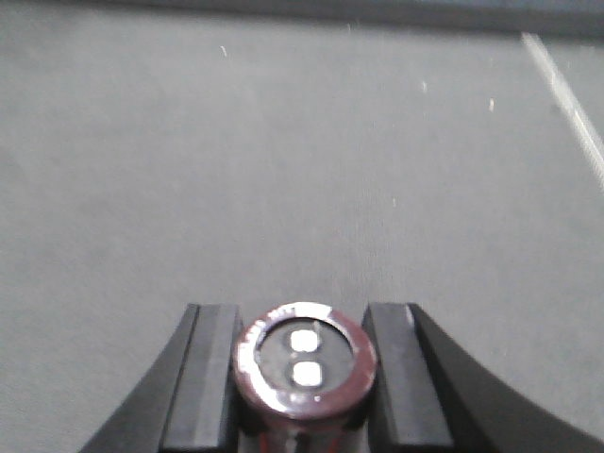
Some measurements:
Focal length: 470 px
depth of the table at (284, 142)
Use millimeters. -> Around 571 millimeters.
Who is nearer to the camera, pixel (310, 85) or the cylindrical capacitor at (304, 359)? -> The cylindrical capacitor at (304, 359).
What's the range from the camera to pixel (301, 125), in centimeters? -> Around 59.6 centimeters.
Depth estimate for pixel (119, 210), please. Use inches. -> Around 19.1 inches.
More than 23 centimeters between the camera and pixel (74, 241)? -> Yep.
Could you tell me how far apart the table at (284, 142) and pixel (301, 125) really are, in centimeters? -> Around 4.1 centimeters.
